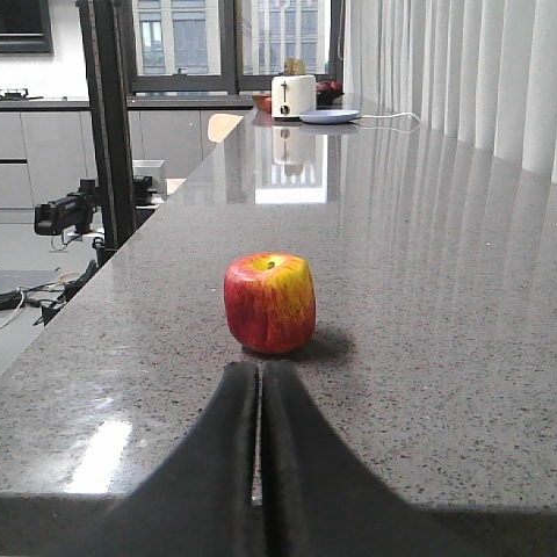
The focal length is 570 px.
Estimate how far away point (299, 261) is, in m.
0.402
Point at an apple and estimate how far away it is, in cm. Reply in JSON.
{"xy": [270, 302], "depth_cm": 38.1}
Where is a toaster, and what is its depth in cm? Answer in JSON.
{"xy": [291, 95], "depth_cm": 216.6}
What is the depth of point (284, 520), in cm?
6.9
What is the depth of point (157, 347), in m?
0.423
